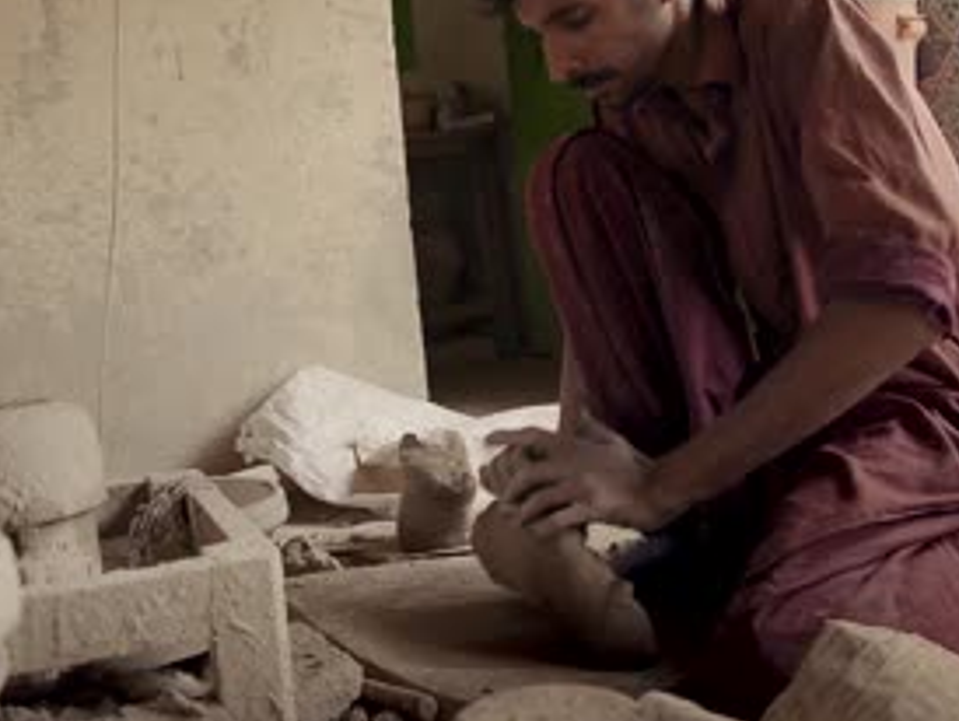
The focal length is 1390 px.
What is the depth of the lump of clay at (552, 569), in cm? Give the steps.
Edges: (473, 523), (657, 648)
Real size ≈ 36.5 cm
Size in the image = √((657 - 473)² + (648 - 523)²) = 222 px
Distance from the camera = focal length × real size / size in the image = 1390 × 36.5 / 222 = 228.5 cm
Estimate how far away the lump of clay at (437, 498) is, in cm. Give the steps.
Edges: (435, 429), (435, 551)
Real size ≈ 28.1 cm
Size in the image = 551 - 429 = 122 px
Distance from the camera = focal length × real size / size in the image = 1390 × 28.1 / 122 = 320.2 cm
